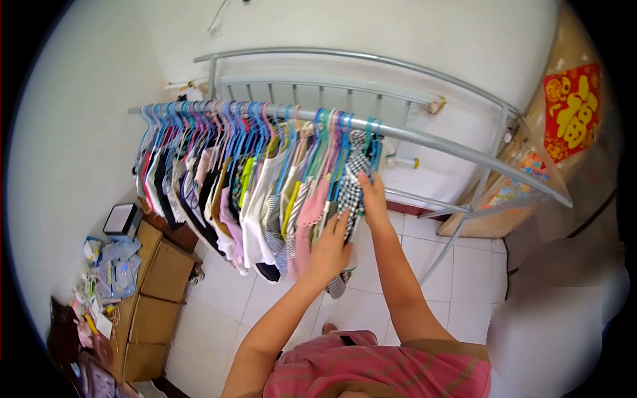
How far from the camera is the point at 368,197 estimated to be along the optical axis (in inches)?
16.92

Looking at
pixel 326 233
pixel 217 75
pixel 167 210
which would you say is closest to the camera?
pixel 326 233

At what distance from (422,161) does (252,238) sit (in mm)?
1203

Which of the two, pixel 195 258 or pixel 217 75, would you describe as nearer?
pixel 217 75

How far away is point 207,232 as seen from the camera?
2.112 ft

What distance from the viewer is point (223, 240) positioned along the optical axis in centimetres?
59.3

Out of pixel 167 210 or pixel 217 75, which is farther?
pixel 217 75

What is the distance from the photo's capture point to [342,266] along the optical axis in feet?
1.303

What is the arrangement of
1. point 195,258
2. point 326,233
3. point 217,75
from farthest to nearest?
1. point 195,258
2. point 217,75
3. point 326,233

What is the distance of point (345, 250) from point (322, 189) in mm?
146

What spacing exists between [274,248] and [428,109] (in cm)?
89.8

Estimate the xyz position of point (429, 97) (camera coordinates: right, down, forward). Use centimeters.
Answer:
(51.0, -46.1, 76.7)

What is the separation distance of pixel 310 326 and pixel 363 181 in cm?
112.6

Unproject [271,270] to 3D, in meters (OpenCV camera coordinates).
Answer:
(-0.185, 0.288, 0.746)

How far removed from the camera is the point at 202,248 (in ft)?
4.807

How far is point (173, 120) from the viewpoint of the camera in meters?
0.534

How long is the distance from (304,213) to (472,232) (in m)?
1.576

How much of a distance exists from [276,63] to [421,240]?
1.522 m

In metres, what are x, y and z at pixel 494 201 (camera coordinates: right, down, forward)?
(1.145, 0.032, 0.978)

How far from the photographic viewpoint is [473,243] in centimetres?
139.2

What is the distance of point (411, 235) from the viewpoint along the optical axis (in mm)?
1484

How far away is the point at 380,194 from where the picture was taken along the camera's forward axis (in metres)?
0.430
